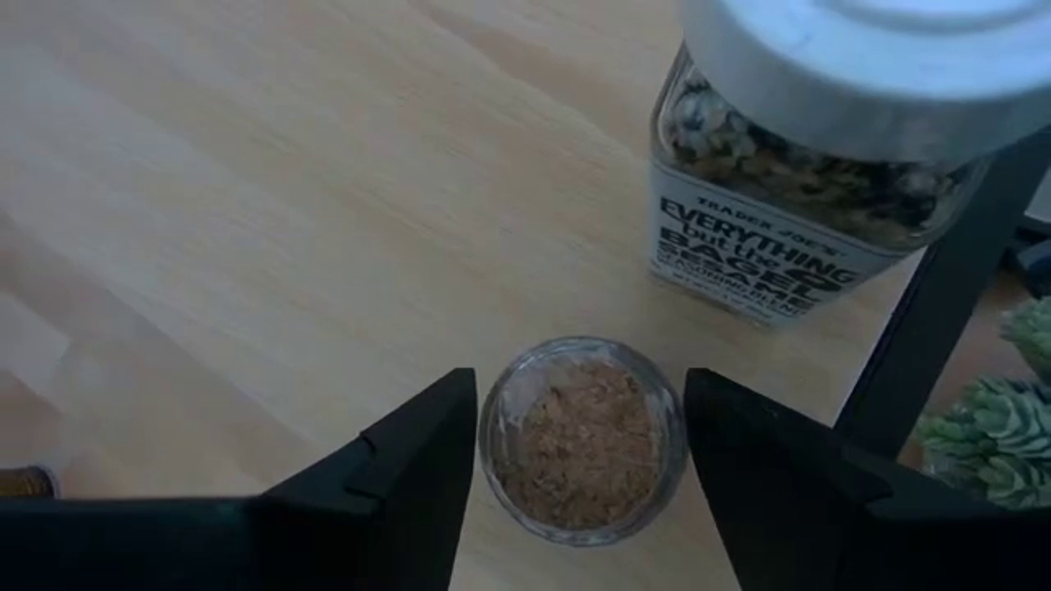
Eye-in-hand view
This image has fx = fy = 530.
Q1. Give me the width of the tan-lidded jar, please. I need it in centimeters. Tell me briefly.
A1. Looks like 3.7 cm.

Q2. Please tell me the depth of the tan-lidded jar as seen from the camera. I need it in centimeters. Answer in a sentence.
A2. I'd estimate 9.3 cm.

